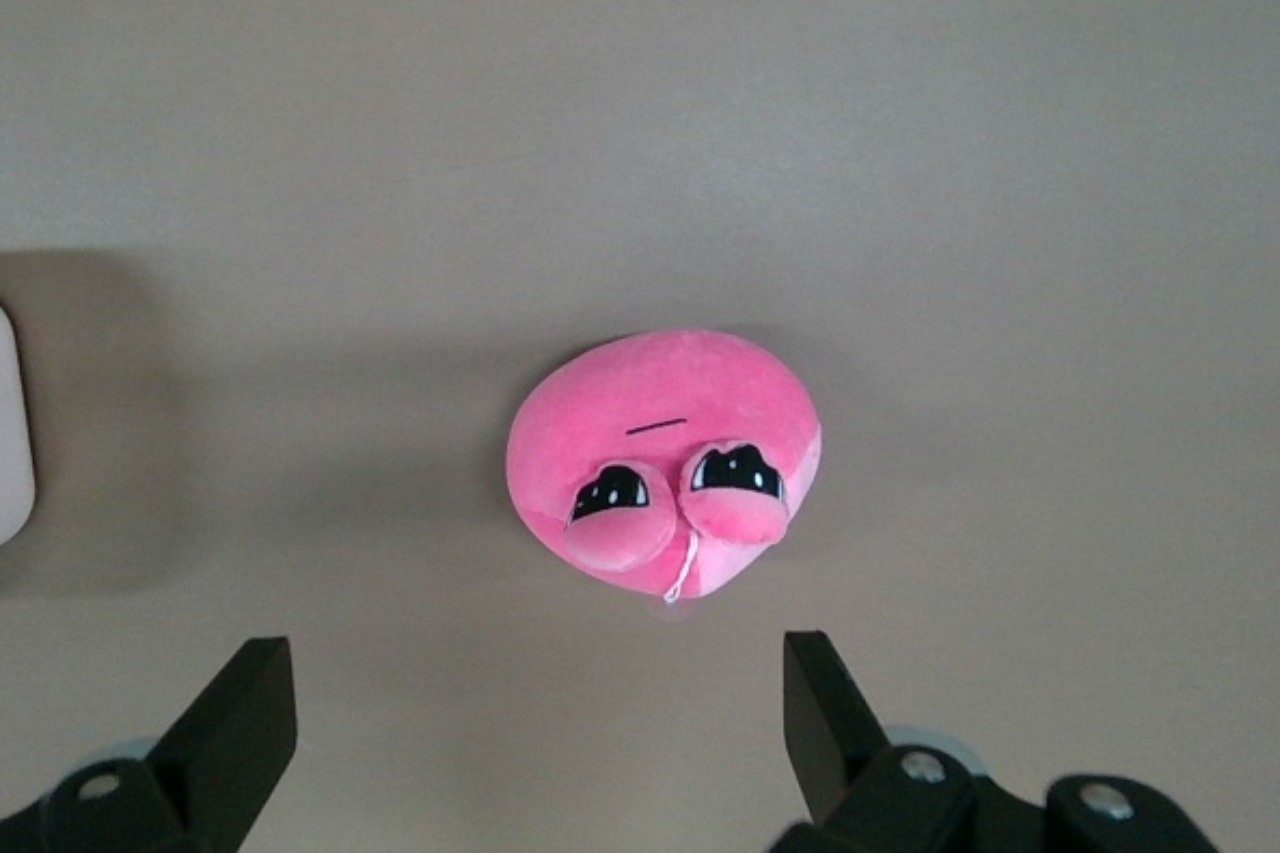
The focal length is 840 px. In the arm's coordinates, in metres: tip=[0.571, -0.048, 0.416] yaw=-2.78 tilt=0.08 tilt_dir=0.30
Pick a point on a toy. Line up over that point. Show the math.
Toy: pixel (663, 456)
Where the gripper would land: (611, 391)
Error right in the image ≈ 0.029 m
Error up in the image ≈ -0.030 m
Image right, in the arm's axes = (cos(yaw), sin(yaw)) = (cos(-2.78), sin(-2.78)) = (-0.935, -0.354)
Image up, in the arm's axes = (-sin(yaw), cos(yaw)) = (0.354, -0.935)
Move = error right · image right + error up · image up = 0.029 · (-0.935, -0.354) + (-0.030) · (0.354, -0.935) = (-0.038, 0.018) m
Goal = tip + move = (0.571, -0.048) + (-0.038, 0.018) = (0.533, -0.030) m
Distance to move = √((-0.038)² + 0.018²) = 0.042 m
Lined up before the move (within 0.02 m)? 0.042 ≥ 0.02, so no
